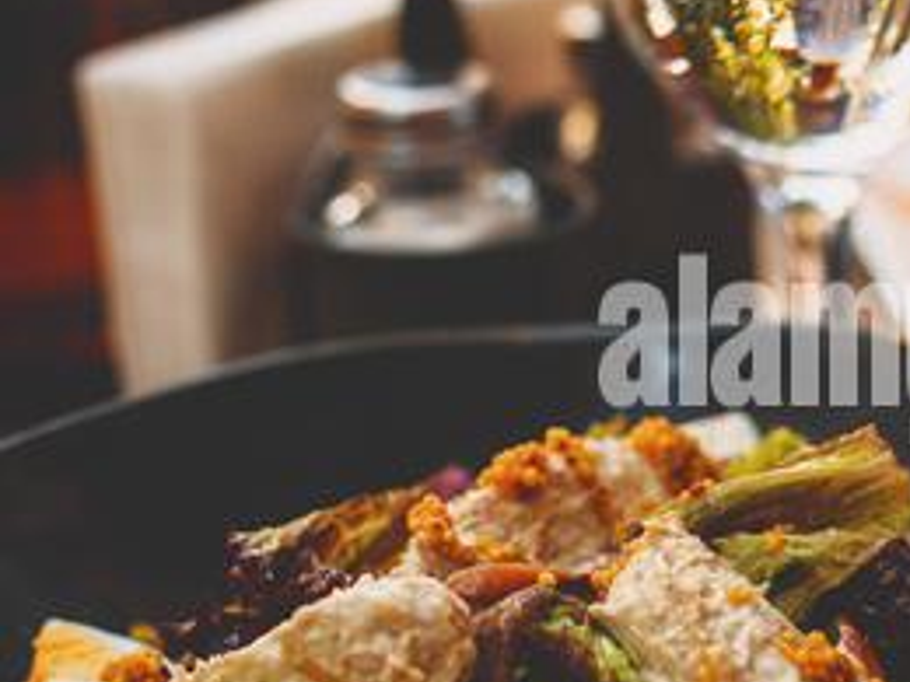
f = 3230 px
Q1. Which is nearer to us in this shot, the point at x=680, y=669 or the point at x=775, y=22?
A1. point at x=680, y=669

Q2. What depth does the camera see the tuna chunk at x=554, y=501 at? I need it in centimetres. Just the number.
A2. 50.1

Q3. If you stretched a string from the point at x=680, y=669 straight to the point at x=880, y=99, how long would it be? I need it in centimetres. Just the number.
A3. 15.9

Q4. Depth comparison between the point at x=880, y=99 and the point at x=523, y=260: which is farther?
A4. point at x=523, y=260

Q5. Judging from the image, how far is the tuna chunk at x=554, y=501 from the point at x=775, y=22? I need it in centimetres. Just the number.
A5. 11.3

